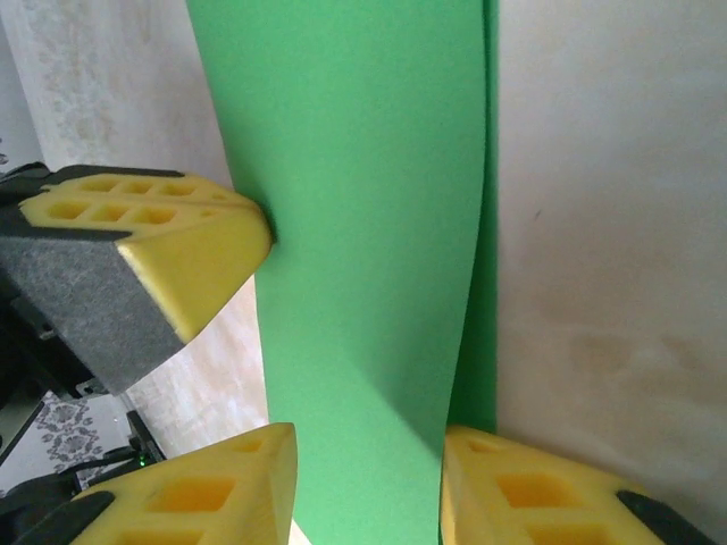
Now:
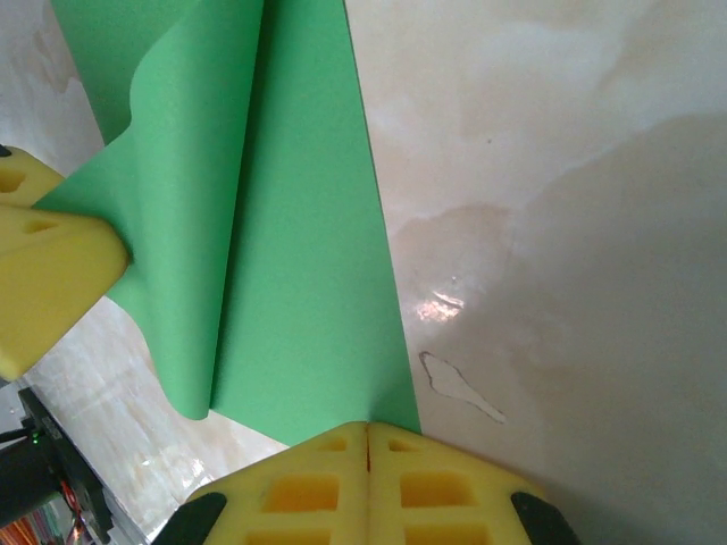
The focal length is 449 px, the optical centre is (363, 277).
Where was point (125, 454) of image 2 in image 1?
hidden
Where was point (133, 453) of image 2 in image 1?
hidden
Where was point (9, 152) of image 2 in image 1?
moved
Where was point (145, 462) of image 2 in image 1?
hidden
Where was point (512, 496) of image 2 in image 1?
on the gripper
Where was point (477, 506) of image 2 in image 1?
on the gripper
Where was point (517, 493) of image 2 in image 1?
on the gripper
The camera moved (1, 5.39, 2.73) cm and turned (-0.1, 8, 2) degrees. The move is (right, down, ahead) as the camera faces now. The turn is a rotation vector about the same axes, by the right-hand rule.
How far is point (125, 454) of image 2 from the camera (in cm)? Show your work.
Match in image 1: hidden, so can't triangulate
Estimated depth: about 25.7 cm
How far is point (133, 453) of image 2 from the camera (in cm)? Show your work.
Match in image 1: hidden, so can't triangulate
Estimated depth: about 24.3 cm
